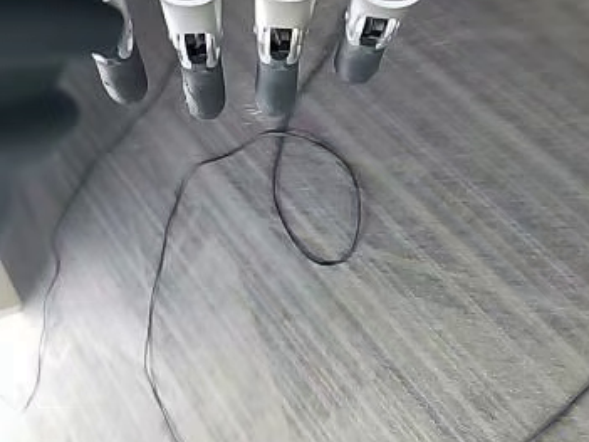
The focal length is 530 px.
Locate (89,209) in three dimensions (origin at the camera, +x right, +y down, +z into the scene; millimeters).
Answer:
(-479, -26, 1196)

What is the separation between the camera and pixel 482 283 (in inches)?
28.02

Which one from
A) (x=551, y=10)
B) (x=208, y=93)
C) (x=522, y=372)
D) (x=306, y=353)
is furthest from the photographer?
(x=306, y=353)

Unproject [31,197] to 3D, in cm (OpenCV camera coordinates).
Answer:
(-70.4, -6.1, 134.6)

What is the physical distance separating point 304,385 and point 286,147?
396mm

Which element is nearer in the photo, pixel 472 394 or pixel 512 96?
pixel 512 96

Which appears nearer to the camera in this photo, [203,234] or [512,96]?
[512,96]

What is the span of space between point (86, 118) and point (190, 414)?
67.5 cm

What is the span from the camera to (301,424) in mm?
931

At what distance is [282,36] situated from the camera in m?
0.15

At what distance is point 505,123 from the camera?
657 millimetres

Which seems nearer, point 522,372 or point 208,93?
point 208,93

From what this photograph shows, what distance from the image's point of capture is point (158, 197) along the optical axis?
3.417ft

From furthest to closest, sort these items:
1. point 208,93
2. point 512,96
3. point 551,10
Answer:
point 512,96 > point 551,10 > point 208,93

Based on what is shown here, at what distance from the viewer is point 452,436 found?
77.8 cm

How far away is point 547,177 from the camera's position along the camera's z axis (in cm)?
64.5

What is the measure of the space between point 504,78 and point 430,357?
379 mm

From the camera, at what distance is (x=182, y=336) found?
1.08m

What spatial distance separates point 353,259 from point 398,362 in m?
0.16

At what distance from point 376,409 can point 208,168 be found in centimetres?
47.4

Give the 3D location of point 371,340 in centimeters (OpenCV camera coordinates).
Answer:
(11.1, 17.4, 82.1)

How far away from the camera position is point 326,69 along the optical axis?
0.77m

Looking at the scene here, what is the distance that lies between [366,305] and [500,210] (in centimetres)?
23.8
